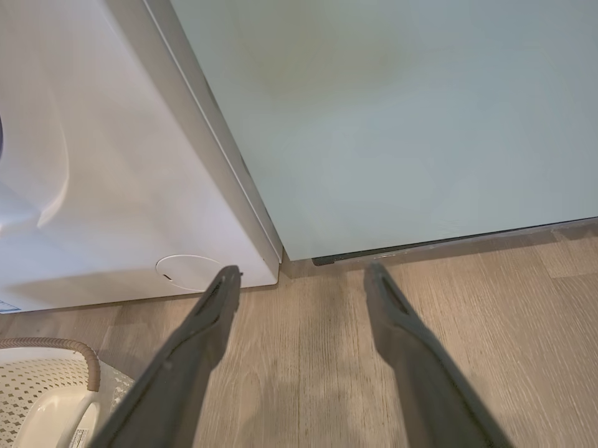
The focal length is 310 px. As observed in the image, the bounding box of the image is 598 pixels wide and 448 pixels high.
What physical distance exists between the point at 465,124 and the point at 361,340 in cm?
30.3

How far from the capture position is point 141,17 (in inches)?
7.72

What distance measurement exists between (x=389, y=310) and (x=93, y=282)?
53.3cm

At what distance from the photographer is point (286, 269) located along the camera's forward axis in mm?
524

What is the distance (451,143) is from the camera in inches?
10.97

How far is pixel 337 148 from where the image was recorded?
27.9 centimetres

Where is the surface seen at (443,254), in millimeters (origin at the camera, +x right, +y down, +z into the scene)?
(229, 50, 479)

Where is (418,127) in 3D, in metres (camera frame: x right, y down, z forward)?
(0.105, -0.085, 0.264)

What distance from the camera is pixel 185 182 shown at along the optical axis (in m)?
0.30

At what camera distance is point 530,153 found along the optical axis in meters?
0.29

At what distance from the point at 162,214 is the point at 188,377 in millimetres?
308

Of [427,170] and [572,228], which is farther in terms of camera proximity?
[572,228]

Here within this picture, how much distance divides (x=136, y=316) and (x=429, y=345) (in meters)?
0.58

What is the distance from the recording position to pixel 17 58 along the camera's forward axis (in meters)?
0.21

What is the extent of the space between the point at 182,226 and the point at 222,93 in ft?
0.59

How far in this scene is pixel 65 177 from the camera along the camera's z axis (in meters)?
0.30

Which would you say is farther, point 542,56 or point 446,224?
point 446,224

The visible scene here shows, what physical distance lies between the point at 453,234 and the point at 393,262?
11.9 centimetres

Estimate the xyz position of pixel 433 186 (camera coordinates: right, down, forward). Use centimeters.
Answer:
(14.4, -3.9, 32.3)

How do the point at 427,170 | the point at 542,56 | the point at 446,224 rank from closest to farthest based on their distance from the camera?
the point at 542,56 → the point at 427,170 → the point at 446,224

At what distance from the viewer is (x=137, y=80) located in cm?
22.0

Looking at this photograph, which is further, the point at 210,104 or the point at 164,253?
the point at 164,253

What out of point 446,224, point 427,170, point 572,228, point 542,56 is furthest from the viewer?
point 572,228
